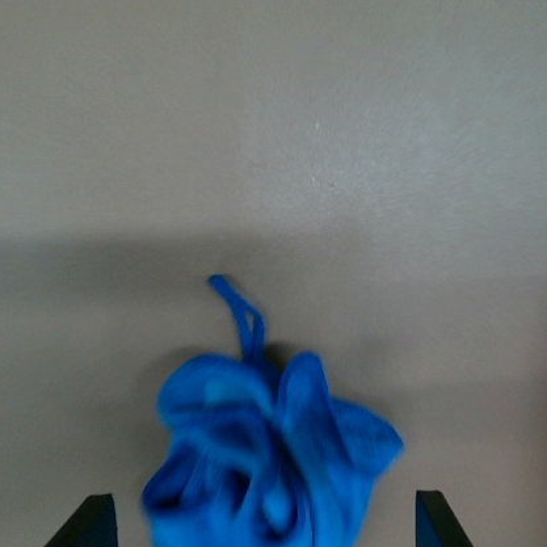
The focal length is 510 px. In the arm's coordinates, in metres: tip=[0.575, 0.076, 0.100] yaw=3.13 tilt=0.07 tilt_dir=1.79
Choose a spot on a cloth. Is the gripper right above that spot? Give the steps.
Cloth: pixel (257, 499)
Where the gripper would land: (270, 436)
Offset right in the image ≈ -0.007 m
Offset up in the image ≈ -0.027 m
Image right, in the arm's axes = (cos(yaw), sin(yaw)) = (cos(3.13), sin(3.13)) = (-1.000, 0.012)
Image up, in the arm's axes = (-sin(yaw), cos(yaw)) = (-0.012, -1.000)
Move = offset right · image right + offset up · image up = -0.007 · (-1.000, 0.012) + (-0.027) · (-0.012, -1.000) = (0.007, 0.027) m
Goal = tip + move = (0.575, 0.076) + (0.007, 0.027) = (0.582, 0.103) m
Distance to move = √(0.007² + 0.027²) = 0.028 m
Lined up (within 0.02 m)? 0.028 ≥ 0.02, so no
